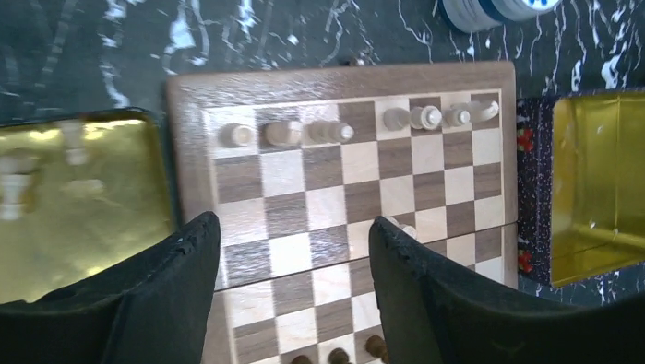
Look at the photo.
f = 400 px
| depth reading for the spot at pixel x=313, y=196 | 11.3 inches |
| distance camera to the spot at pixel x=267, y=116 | 10.5 inches |
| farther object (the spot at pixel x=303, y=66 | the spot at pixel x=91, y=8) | The spot at pixel x=303, y=66 |
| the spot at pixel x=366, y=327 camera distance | 12.5 inches |
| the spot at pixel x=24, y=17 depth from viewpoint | 8.8 inches |
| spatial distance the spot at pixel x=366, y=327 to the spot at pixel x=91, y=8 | 11.7 inches |
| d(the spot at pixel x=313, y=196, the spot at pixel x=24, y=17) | 8.3 inches |
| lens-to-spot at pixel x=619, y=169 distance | 17.8 inches |
